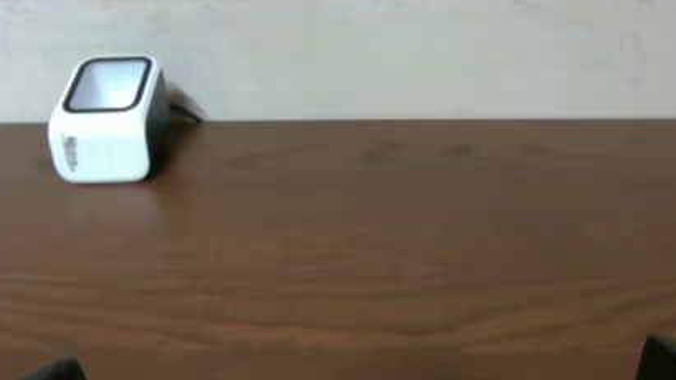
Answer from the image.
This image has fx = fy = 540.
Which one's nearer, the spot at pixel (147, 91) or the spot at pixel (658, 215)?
The spot at pixel (658, 215).
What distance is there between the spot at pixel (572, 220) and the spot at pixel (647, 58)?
Roughly 25.1 centimetres.
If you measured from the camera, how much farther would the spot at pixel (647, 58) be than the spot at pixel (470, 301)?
Roughly 20.9 centimetres.
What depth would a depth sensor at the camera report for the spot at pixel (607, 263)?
Roughly 37.3 centimetres.
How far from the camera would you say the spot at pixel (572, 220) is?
Roughly 42.1 centimetres.
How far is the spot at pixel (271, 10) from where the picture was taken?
Roughly 55.6 centimetres.
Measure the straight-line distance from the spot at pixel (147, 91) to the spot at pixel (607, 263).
Roughly 41.4 centimetres.
